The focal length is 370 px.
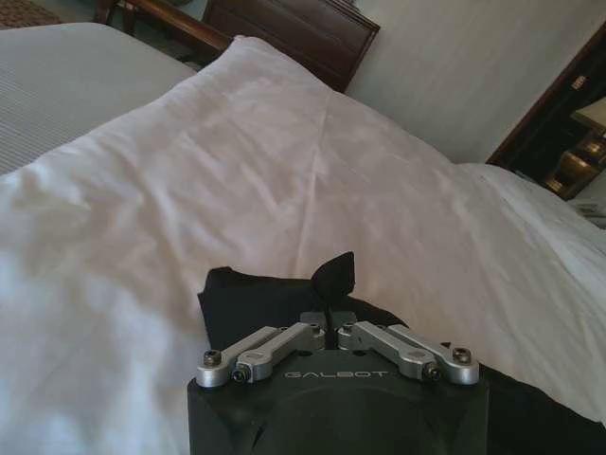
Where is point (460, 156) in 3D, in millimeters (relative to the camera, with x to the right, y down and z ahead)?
(1480, -718, 3529)

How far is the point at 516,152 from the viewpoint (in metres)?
3.350

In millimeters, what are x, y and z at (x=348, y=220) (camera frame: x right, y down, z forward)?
(69, -19, 580)

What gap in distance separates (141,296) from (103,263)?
44mm

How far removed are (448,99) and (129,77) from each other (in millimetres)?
2938

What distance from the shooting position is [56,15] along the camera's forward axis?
2274mm

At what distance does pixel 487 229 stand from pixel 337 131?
1.406ft

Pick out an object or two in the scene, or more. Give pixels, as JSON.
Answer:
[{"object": "black cloth", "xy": [333, 273]}]

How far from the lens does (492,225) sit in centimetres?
93.3

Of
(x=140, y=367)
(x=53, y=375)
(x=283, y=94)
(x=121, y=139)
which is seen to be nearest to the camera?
(x=53, y=375)

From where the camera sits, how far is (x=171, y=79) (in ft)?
3.874

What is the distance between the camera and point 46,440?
0.205 m

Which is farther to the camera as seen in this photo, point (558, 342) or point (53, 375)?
point (558, 342)

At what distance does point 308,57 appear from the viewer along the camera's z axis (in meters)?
2.736

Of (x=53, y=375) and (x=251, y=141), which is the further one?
(x=251, y=141)

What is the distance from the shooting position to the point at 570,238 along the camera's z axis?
107.7 centimetres

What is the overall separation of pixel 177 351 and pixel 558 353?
61.4 cm

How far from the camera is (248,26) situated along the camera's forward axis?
2649mm
